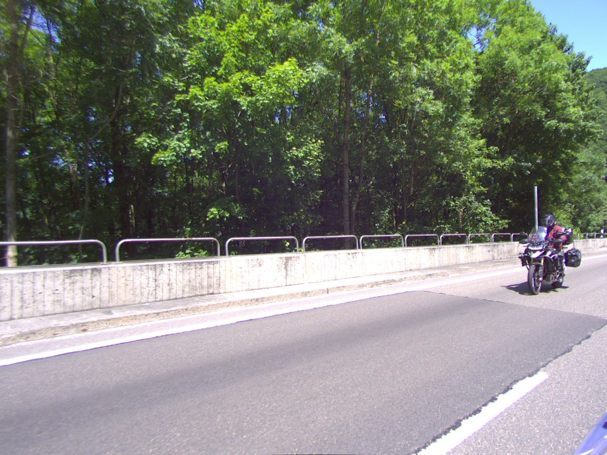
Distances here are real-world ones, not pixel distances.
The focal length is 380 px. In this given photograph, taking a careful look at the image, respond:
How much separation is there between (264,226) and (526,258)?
8406 mm

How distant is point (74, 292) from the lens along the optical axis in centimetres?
608

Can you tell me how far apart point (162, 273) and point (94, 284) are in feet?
3.61

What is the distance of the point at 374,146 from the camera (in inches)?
831

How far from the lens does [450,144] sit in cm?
1698

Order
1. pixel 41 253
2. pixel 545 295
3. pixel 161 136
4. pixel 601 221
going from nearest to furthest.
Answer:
1. pixel 545 295
2. pixel 161 136
3. pixel 41 253
4. pixel 601 221

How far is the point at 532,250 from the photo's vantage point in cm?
860

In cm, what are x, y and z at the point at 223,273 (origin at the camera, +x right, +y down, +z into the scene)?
(-161, 89, 773)

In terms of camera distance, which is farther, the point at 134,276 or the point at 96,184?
the point at 96,184

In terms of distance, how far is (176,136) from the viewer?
10699 mm

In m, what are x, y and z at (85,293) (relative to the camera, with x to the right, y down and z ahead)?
(-3.48, 1.02, 6.16)

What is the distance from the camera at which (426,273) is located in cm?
1106

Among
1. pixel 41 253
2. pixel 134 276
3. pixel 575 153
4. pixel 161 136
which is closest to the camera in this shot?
pixel 134 276

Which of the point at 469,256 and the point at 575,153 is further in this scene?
the point at 575,153

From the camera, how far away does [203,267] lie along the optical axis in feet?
24.4

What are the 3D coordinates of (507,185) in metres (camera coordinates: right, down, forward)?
(15.22, -3.02, 27.49)

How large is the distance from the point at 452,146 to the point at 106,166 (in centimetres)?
1560

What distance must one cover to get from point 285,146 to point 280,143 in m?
0.30

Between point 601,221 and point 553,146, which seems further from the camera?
point 601,221

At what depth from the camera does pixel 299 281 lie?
29.3 feet

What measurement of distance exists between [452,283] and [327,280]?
3404 mm

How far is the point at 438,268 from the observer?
12091 millimetres

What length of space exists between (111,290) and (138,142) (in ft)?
15.6
